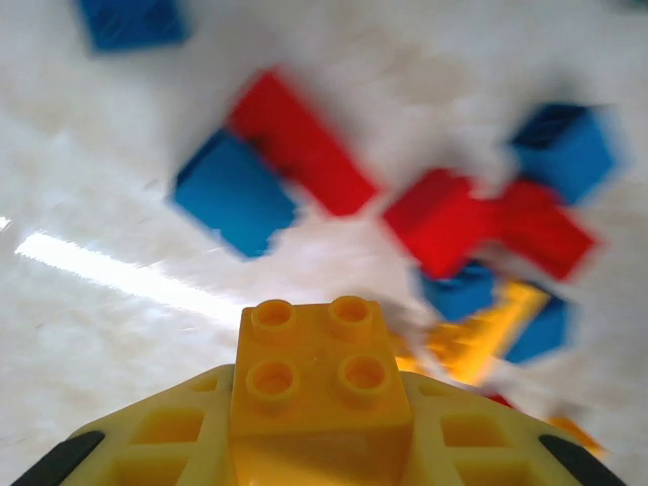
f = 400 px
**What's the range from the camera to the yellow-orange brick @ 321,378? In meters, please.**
~0.067 m

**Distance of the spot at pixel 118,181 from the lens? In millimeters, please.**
~160 mm

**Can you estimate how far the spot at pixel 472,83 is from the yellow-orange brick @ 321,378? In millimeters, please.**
~173 mm

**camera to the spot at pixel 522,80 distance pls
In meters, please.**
~0.195 m

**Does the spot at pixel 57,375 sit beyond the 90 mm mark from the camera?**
Yep

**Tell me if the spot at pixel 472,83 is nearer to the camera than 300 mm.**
Yep

